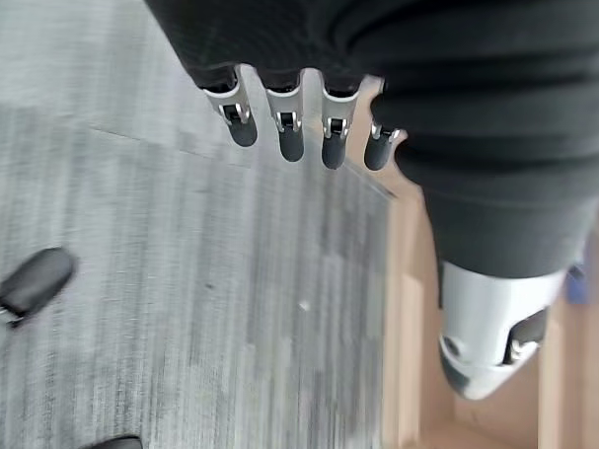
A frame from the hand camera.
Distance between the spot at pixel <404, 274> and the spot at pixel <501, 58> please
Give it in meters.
Around 0.892 m
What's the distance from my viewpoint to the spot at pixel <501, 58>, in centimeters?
Around 4.8 cm
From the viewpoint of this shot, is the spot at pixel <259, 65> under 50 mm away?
No
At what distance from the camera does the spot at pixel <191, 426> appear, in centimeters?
Around 58.2 cm
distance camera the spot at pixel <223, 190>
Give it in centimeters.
Around 65.9 cm
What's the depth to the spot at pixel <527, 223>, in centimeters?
Around 5.7 cm
